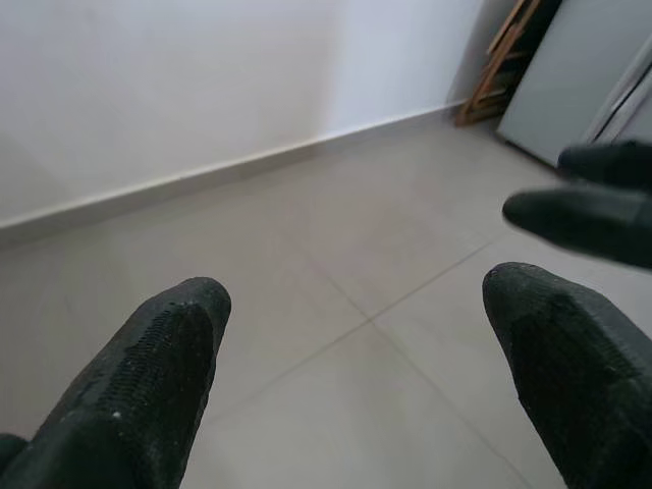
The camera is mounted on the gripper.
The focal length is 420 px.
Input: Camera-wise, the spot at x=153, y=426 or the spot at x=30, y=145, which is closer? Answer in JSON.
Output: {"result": "spot at x=153, y=426"}
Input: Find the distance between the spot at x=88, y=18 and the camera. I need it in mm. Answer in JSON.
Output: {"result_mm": 782}
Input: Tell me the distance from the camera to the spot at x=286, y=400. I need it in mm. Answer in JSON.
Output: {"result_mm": 824}
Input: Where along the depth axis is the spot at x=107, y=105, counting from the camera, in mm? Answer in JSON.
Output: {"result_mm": 884}
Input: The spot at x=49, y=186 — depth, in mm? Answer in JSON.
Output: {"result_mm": 919}
